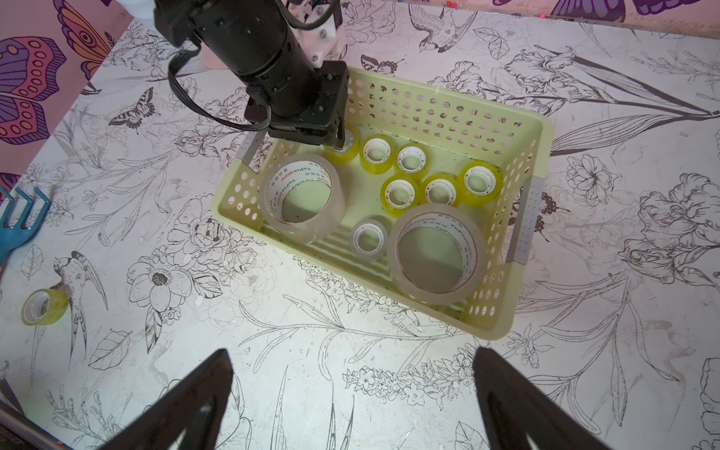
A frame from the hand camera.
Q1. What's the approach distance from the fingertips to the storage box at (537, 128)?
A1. Roughly 7.8in

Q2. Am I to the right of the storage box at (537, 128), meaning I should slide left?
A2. No

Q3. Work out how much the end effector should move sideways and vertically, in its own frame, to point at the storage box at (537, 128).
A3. Right: 7.0in, up: 2.1in

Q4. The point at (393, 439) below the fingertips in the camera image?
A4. Yes

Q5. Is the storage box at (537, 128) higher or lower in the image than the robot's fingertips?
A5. Higher

